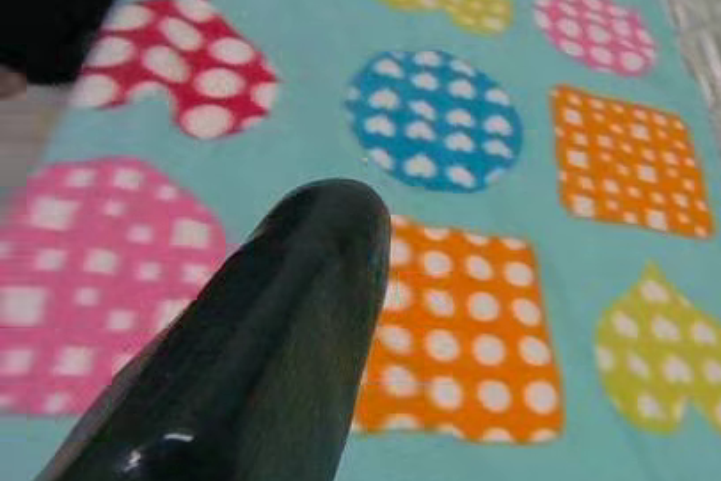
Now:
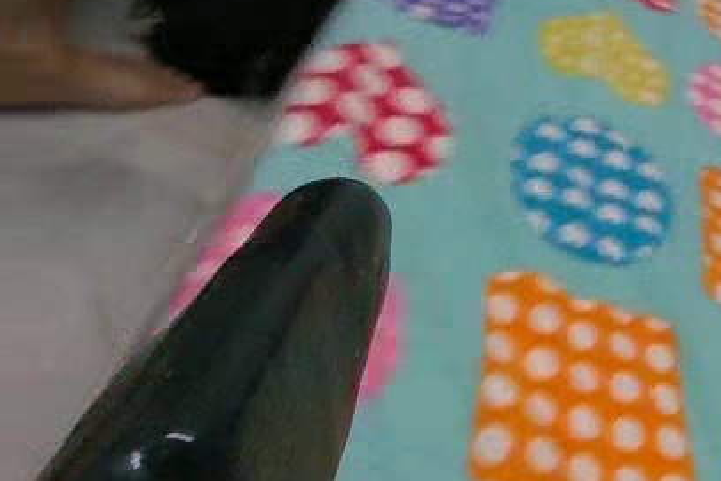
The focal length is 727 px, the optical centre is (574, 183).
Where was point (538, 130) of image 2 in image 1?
[375, 68]
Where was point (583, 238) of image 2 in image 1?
[430, 170]
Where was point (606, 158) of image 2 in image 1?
[451, 89]
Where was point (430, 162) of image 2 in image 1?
[258, 112]
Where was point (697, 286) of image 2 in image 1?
[552, 202]
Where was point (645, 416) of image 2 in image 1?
[505, 331]
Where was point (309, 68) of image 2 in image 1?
[106, 28]
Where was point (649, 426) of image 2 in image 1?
[510, 340]
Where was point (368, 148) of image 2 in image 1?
[183, 105]
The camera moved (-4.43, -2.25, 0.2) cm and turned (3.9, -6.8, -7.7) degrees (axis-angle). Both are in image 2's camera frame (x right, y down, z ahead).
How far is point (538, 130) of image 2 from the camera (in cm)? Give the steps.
In image 1: (375, 68)
Lens distortion: small
With the camera's turn undone = (375, 68) rotated by (-3.9, 6.8, 7.7) degrees = (480, 101)
Disparity in x = 480 - 538 = -58 px
Pixels from centre = 480 - 574 = -94 px
Depth = (focal length * move right - pixels from centre * move ahead) / disparity = (727 * (-4.43) - (-94) * 0.2) / (-58) = (-3220.61 - (-18.8)) / (-58) = -3201.81 / (-58) = 55.2 cm
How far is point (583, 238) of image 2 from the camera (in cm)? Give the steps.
In image 1: (430, 170)
Lens distortion: small
With the camera's turn undone = (430, 170) rotated by (-3.9, 6.8, 7.7) degrees = (517, 206)
Disparity in x = 517 - 583 = -66 px
Pixels from centre = 517 - 574 = -57 px
Depth = (focal length * move right - pixels from centre * move ahead) / disparity = (727 * (-4.43) - (-57) * 0.2) / (-66) = (-3220.61 - (-11.4)) / (-66) = -3209.21 / (-66) = 48.6 cm
